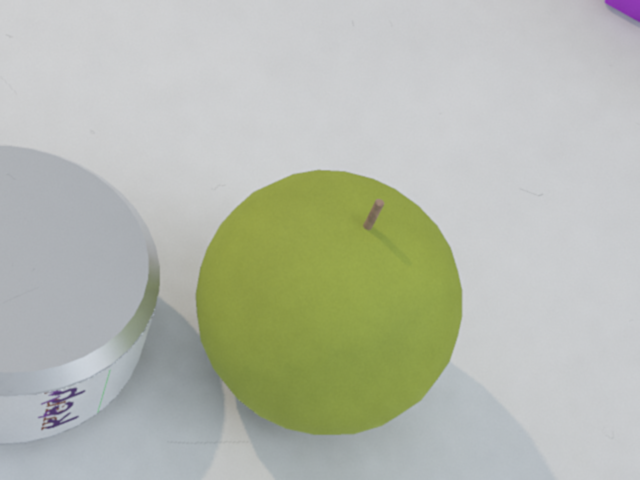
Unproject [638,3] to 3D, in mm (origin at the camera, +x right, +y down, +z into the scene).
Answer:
(143, -106, 532)

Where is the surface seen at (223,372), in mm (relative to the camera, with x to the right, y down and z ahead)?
(-27, 37, 328)

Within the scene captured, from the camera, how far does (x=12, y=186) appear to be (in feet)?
1.106

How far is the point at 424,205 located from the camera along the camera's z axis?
1.411 ft

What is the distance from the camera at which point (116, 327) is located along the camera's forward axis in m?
0.318

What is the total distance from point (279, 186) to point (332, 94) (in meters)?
0.129

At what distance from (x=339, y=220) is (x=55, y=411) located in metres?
0.091

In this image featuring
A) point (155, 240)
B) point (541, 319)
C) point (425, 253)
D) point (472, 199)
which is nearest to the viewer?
point (425, 253)

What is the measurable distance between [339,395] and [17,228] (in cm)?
10.1

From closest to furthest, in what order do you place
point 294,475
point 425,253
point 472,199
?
point 425,253
point 294,475
point 472,199

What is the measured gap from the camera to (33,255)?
0.325 metres

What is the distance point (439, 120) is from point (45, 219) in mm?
182

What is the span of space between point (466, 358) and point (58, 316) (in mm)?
142

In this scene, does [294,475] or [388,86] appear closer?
[294,475]

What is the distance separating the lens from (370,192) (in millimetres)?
328

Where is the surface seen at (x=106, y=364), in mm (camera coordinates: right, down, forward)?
(-57, 33, 314)

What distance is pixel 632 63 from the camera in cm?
52.1

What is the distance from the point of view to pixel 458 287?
33.2 centimetres

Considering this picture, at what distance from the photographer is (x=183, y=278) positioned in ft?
1.242

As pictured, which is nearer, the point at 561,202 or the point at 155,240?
the point at 155,240

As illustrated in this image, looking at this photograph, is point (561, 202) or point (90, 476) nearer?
point (90, 476)

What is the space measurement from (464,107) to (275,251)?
7.13 inches

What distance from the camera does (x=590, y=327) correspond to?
417 millimetres
